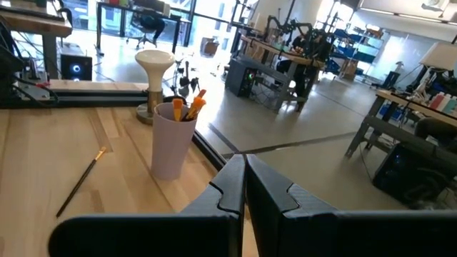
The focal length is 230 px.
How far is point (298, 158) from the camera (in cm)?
244.0
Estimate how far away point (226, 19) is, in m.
4.67
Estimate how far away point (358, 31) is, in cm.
502.4
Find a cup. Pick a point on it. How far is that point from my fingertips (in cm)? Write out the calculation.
Where the fingertips would meet: pixel (249, 165), depth ≈ 10.9 cm
Cup: pixel (172, 132), depth ≈ 38.5 cm
Ahead = object depth - fingertip depth = 38.5 - 10.9 = 27.6 cm
Right of the fingertips ≈ -10.1 cm
Down from the fingertips ≈ -0.8 cm
Distance = √(ahead² + right² + down²) = √(27.6² + (-10.1)² + (-0.8)²) = 29.4 cm
